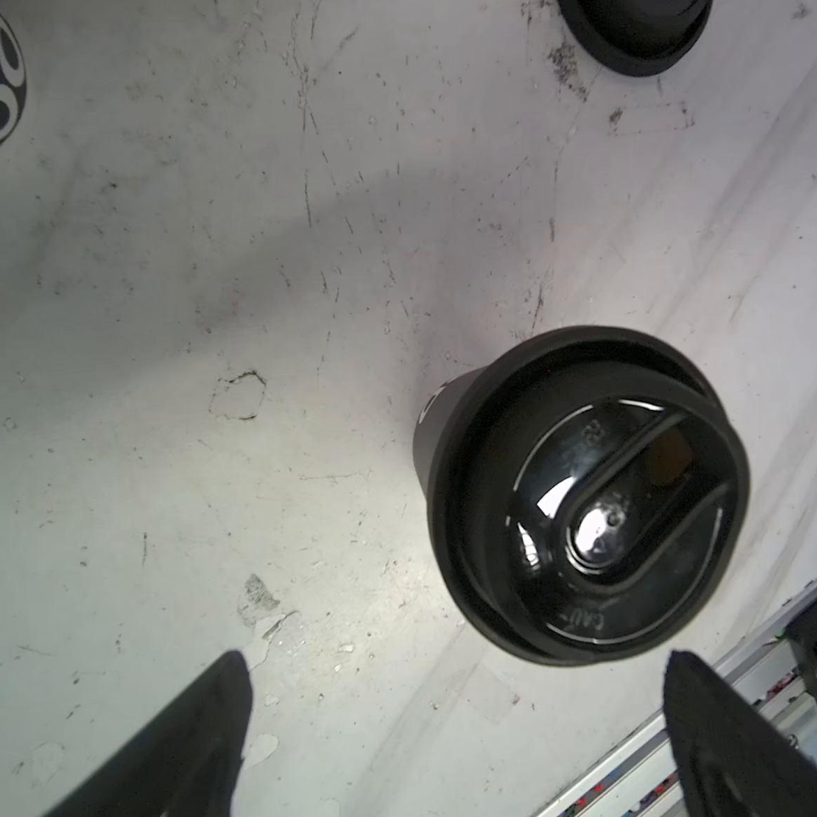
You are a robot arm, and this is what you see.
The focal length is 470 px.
(1) How do I get my jaws over to the black lid near (x=637, y=36)? Need all three directions.
Solution: right 8.7cm / up 13.7cm / forward 21.6cm
